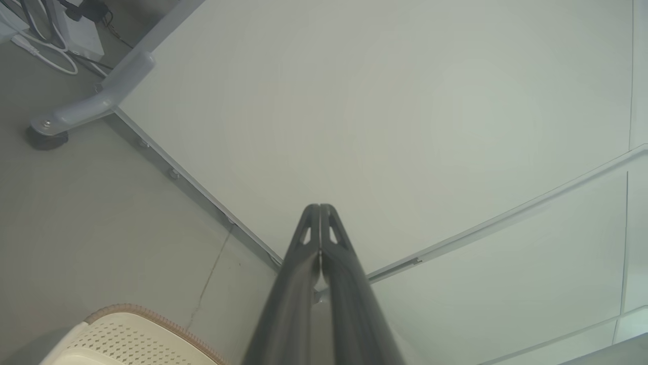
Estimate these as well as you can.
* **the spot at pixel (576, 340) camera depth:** 1232 mm
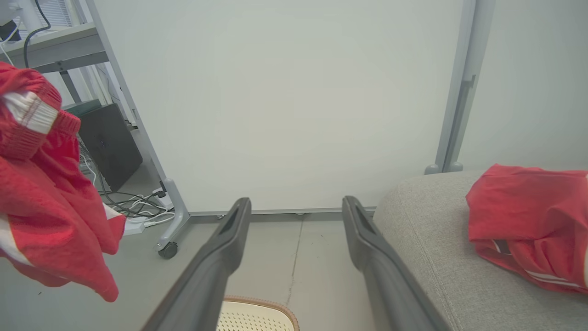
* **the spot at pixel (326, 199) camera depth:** 848 mm
